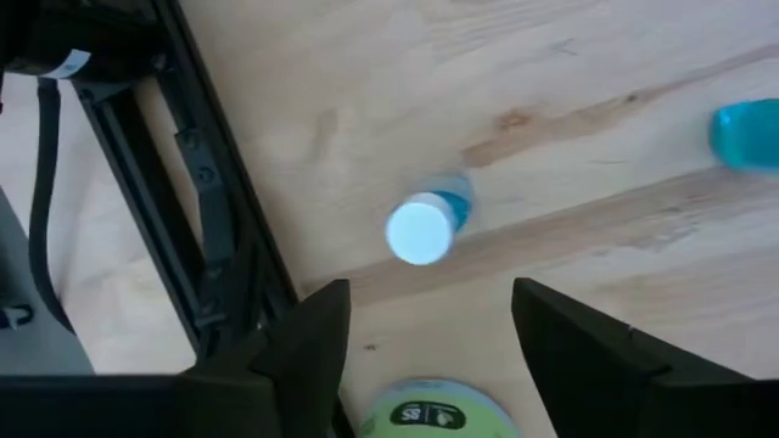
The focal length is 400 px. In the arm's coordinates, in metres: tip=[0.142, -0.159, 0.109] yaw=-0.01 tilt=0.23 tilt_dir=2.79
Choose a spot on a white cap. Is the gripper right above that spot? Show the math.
White cap: pixel (420, 223)
Where the gripper would land: (441, 252)
Gap right in the image ~ -0.008 m
Gap up in the image ~ 0.010 m
Image right, in the arm's axes = (cos(yaw), sin(yaw)) = (cos(-0.01), sin(-0.01)) = (1.000, -0.010)
Image up, in the arm's axes = (-sin(yaw), cos(yaw)) = (0.010, 1.000)
Move = gap right * image right + gap up * image up = -0.008 * (1.000, -0.010) + 0.010 * (0.010, 1.000) = (-0.008, 0.010) m
New position = tip + move = (0.142, -0.159) + (-0.008, 0.010) = (0.134, -0.149) m
Length of the move = sqrt((-0.008)**2 + 0.010**2) = 0.013 m
Lined up (within 0.02 m)? 0.013 < 0.02, so yes
